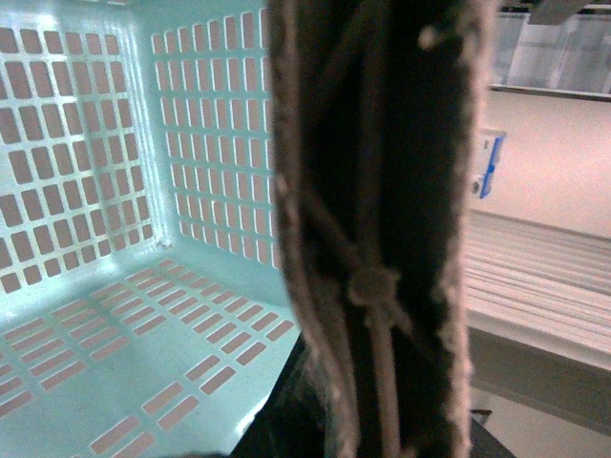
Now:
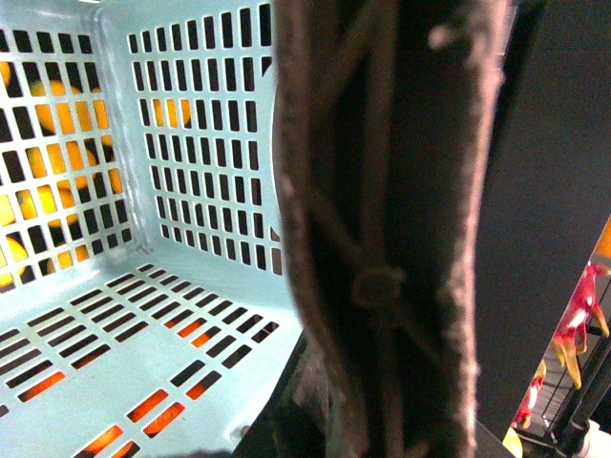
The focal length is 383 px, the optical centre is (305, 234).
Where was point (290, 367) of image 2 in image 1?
on the gripper
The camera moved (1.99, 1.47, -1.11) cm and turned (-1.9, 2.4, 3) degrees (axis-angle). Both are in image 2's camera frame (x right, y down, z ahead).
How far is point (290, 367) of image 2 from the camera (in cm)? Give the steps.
Same point in image 1: it moves with the camera, so can't triangulate
Depth ≈ 8.7 cm
